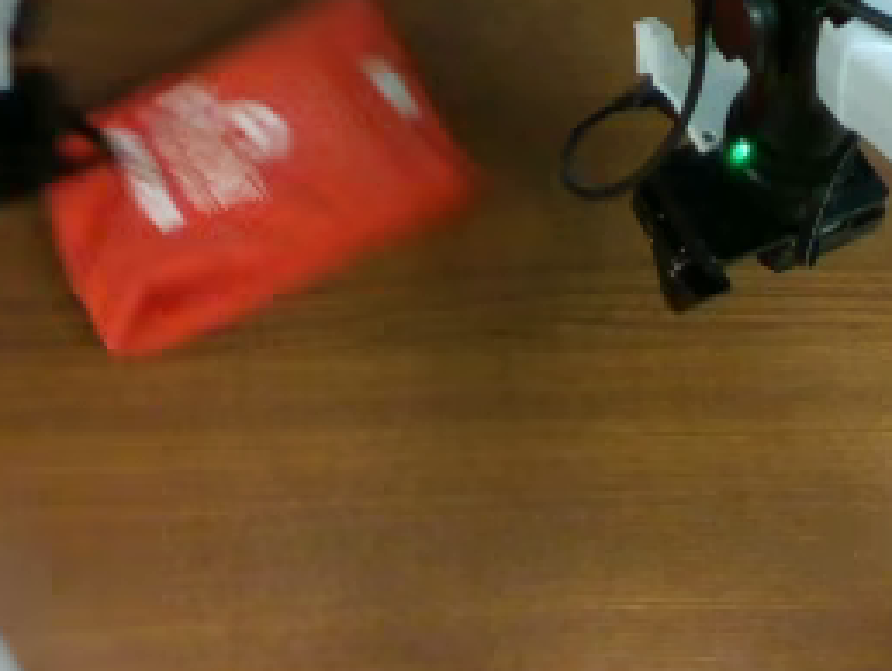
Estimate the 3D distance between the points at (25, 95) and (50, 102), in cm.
1.4
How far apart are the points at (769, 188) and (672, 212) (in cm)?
6.0
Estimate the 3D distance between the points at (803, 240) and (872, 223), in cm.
5.0
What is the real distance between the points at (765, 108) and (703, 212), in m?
0.072
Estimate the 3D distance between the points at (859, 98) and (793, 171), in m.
0.118
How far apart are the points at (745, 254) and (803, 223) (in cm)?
3.6
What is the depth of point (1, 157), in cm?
86.9
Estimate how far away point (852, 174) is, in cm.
76.0
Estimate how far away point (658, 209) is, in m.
0.754
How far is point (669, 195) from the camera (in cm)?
73.8
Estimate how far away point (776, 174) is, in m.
0.703
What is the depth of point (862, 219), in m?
0.773
